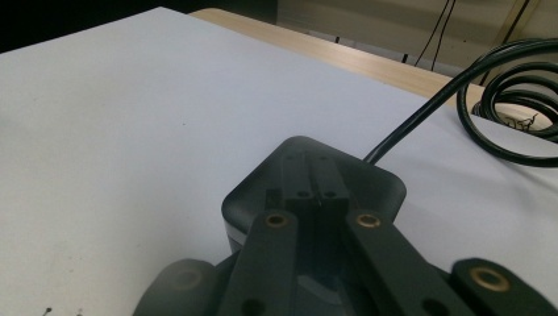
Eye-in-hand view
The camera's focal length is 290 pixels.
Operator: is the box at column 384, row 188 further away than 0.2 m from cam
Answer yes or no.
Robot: No
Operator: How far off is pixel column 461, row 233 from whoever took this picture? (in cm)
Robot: 16.4
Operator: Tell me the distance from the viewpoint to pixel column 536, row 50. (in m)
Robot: 0.142
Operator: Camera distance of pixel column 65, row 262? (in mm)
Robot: 154
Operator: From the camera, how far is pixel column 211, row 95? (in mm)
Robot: 273
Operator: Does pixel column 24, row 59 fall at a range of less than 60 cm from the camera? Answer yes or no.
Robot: Yes
